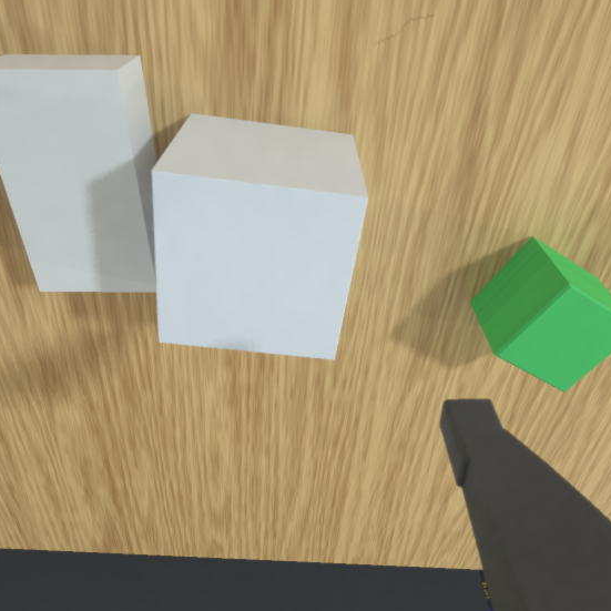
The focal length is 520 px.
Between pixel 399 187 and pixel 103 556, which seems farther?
pixel 103 556

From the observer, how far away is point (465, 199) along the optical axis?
0.679 ft

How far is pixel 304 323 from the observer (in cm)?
16.8

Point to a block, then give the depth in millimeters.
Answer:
(79, 169), 174 millimeters

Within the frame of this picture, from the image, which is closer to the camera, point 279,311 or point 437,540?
point 279,311

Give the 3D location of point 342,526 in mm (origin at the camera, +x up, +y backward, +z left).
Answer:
(-141, -333, -23)

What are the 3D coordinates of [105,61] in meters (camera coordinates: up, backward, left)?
(0.078, -0.168, 0.064)

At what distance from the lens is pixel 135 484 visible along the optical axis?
1.014ft

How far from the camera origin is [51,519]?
0.329 m

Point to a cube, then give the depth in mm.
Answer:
(255,236), 151 mm

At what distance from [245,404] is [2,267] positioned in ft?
0.423

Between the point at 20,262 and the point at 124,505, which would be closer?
the point at 20,262

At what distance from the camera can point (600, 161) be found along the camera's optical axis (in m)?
0.198

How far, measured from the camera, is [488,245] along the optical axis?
8.61 inches

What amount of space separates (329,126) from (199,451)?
19.2cm

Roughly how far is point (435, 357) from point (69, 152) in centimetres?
17.9

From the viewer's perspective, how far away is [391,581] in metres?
0.602

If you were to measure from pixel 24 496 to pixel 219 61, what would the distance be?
27.9 cm

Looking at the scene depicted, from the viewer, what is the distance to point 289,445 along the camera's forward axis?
0.949 feet
